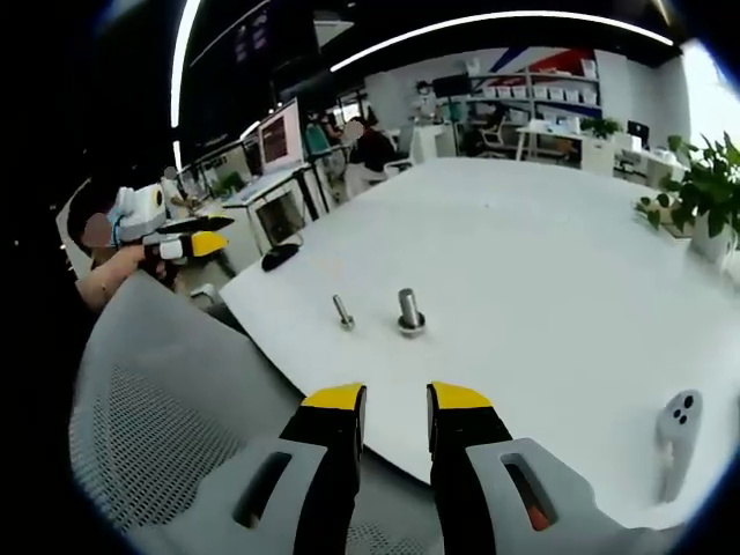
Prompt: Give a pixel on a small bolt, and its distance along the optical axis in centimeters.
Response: [343, 312], 35 centimetres

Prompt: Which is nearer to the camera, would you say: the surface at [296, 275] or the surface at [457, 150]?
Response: The surface at [296, 275]

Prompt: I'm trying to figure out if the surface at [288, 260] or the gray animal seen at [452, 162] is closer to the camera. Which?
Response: No gray animal visible

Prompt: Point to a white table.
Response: [555, 254]

